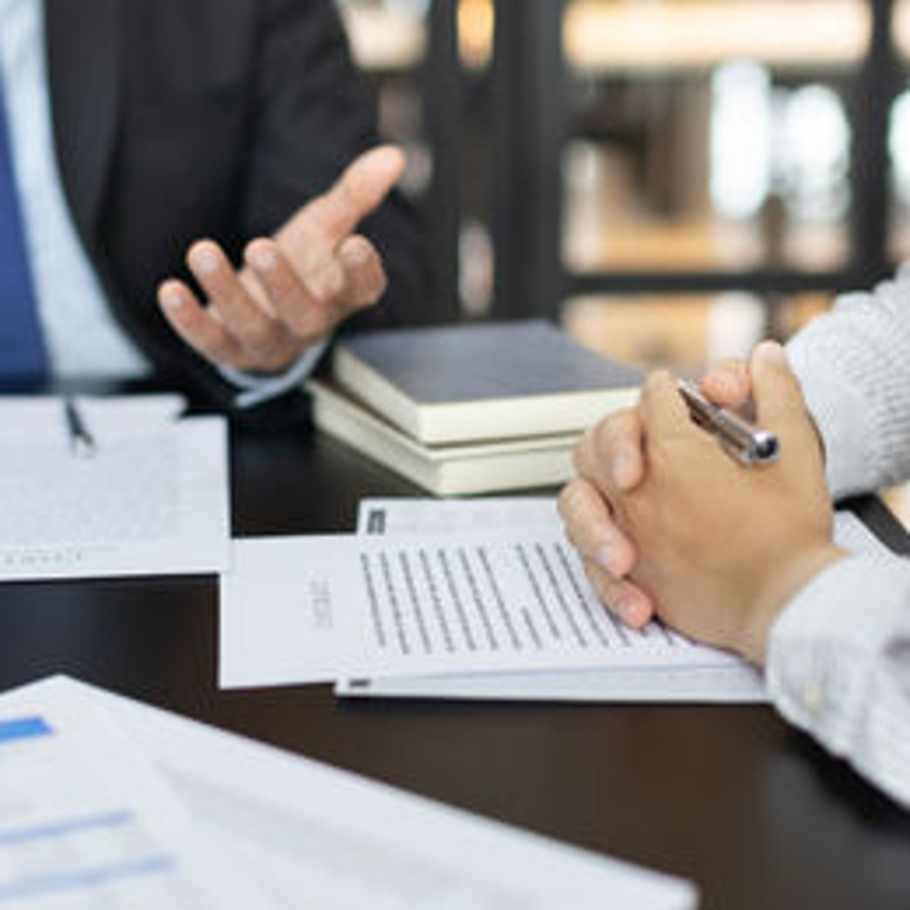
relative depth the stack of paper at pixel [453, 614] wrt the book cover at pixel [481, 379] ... -28.1 centimeters
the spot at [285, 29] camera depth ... 179.5 centimeters
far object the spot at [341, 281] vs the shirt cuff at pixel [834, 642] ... the spot at [341, 281]
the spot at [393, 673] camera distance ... 104.1 centimeters
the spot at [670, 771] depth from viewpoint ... 97.3 centimeters
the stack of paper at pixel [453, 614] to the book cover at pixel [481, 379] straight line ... 30.6 centimeters
